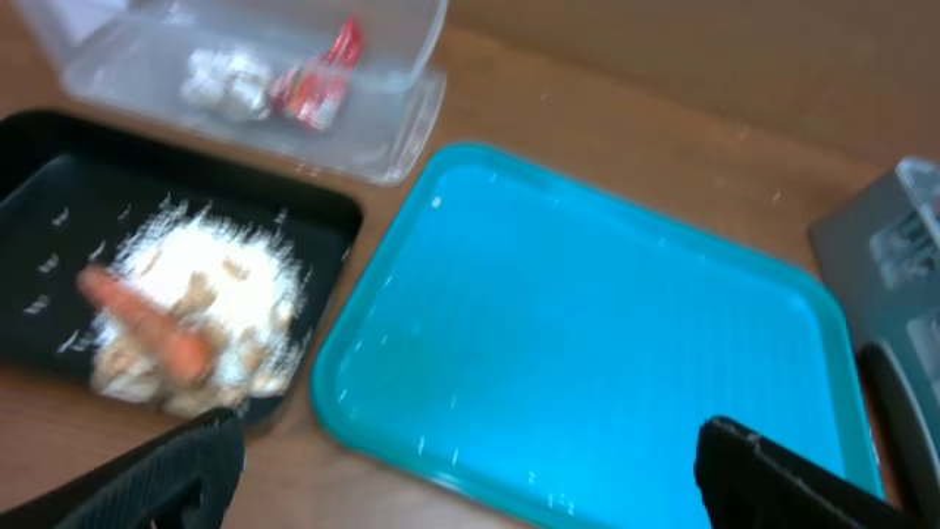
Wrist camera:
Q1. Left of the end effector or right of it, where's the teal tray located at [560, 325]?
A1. Right

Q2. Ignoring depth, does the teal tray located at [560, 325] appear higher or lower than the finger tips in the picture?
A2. Higher

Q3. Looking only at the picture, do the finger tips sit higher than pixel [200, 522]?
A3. Yes

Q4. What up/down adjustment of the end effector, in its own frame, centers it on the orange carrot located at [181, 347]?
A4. Down by 9 centimeters

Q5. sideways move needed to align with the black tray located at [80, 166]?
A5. Left by 31 centimeters

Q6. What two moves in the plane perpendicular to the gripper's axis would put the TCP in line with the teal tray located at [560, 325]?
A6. Right by 7 centimeters; down by 14 centimeters

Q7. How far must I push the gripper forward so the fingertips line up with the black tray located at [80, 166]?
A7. 30 centimeters

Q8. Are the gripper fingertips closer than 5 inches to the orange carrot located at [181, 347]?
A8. No

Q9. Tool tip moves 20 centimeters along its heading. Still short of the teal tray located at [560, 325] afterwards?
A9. Yes

